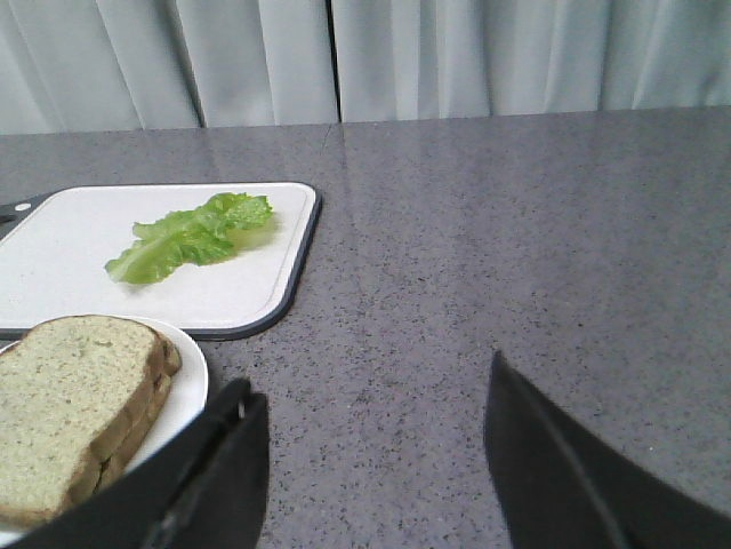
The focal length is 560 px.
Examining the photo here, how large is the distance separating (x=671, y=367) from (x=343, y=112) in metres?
0.529

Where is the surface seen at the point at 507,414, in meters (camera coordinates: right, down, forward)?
(0.025, 0.027, 0.098)

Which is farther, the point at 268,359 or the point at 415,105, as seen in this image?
the point at 415,105

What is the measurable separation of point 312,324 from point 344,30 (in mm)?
428

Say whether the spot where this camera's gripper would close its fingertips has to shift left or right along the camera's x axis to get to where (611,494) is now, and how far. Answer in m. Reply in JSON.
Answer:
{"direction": "right", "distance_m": 0.028}

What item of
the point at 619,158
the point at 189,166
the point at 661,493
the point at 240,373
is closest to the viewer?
the point at 661,493

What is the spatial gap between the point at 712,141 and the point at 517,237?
1.004 ft

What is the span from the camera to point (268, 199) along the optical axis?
586 millimetres

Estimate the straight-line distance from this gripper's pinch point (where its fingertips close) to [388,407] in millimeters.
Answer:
250

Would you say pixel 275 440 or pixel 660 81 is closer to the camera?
pixel 275 440

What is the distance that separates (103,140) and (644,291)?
69.3 centimetres

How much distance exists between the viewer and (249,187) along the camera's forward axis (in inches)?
24.07

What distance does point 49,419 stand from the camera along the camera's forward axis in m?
0.316

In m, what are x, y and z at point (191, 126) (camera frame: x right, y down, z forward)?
(-0.239, -0.188, 0.789)

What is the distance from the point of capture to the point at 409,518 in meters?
0.297

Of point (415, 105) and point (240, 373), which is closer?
point (240, 373)

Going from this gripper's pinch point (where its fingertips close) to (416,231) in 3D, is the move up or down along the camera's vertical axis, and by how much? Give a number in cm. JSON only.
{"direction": "up", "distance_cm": 6.0}

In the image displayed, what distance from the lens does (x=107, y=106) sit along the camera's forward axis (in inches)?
30.72

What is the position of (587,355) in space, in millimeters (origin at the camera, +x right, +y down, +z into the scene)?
(152, 63, 382)

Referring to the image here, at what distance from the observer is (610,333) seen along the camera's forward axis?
398 millimetres

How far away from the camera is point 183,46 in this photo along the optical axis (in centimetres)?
73.8

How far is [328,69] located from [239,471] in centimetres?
69.3

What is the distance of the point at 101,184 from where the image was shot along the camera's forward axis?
2.168 ft

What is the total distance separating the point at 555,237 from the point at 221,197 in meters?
0.318

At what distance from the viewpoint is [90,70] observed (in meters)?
0.751

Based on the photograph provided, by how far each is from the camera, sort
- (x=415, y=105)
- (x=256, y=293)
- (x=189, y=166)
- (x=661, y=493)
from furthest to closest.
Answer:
1. (x=415, y=105)
2. (x=189, y=166)
3. (x=256, y=293)
4. (x=661, y=493)

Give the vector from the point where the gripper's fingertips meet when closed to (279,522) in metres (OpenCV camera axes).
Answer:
(-0.047, 0.106, 0.184)
